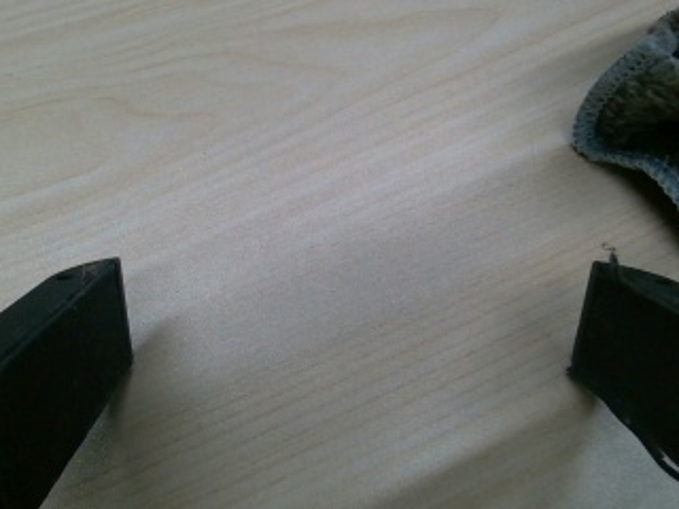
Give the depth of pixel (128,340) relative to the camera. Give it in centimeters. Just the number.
9

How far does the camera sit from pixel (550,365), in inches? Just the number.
4

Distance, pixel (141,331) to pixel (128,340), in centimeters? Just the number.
1

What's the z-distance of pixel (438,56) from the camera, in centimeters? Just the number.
14

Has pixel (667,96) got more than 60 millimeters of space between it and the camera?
yes

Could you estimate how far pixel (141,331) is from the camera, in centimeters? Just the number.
10

